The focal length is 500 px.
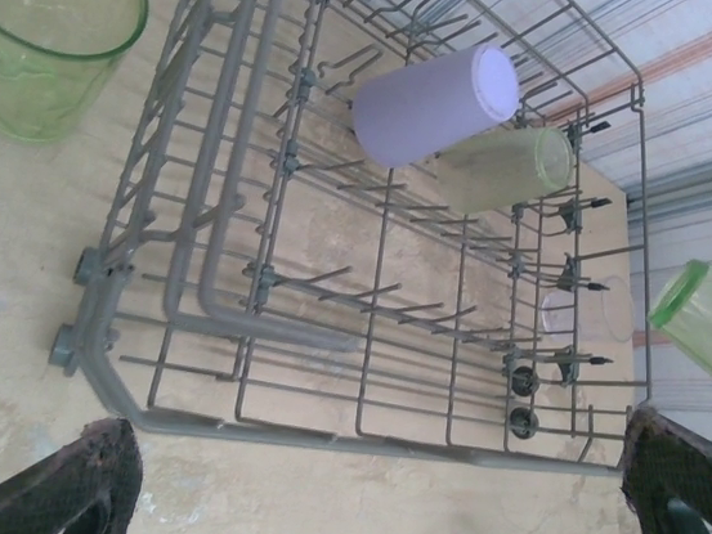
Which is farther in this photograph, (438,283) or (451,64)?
(438,283)

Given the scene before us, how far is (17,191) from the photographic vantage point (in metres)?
0.333

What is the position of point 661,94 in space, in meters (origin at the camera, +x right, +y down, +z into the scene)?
(0.422, -0.239, 0.674)

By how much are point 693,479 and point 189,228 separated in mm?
170

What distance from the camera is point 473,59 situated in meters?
0.368

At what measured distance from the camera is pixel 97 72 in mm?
256

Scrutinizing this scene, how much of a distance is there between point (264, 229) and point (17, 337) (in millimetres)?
188

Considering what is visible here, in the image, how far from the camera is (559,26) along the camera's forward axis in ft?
1.937

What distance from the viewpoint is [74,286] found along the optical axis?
34.3 cm

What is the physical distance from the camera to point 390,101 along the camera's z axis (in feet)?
1.380

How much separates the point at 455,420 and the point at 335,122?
333mm

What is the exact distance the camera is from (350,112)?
0.511 m

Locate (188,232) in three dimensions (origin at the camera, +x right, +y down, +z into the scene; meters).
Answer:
(-0.063, -0.013, 0.191)

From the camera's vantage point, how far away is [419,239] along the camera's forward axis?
546 mm

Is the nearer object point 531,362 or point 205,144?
point 205,144

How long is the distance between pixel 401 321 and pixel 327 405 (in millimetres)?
115

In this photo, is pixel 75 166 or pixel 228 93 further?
pixel 75 166
